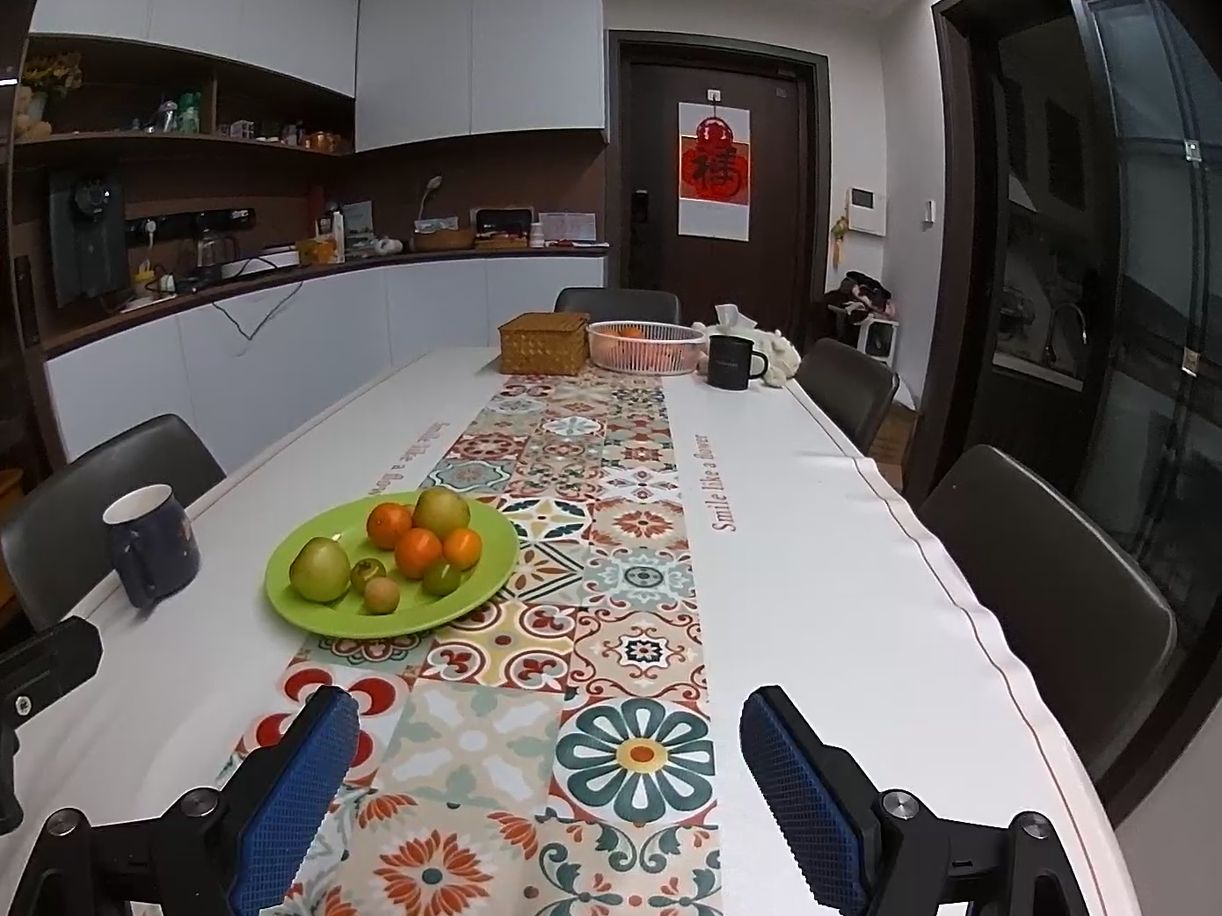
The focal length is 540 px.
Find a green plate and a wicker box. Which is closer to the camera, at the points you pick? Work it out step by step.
Green plate: at (344, 621), depth ~ 36.7 cm
Wicker box: at (539, 343), depth ~ 99.8 cm
Comparison: 36.7 < 99.8
Answer: green plate
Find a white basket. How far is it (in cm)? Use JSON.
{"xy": [665, 351], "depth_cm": 101.3}
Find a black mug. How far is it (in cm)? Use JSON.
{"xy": [153, 545], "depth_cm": 38.4}
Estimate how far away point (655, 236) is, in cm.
215.2
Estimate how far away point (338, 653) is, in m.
0.36
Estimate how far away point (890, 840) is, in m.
0.06
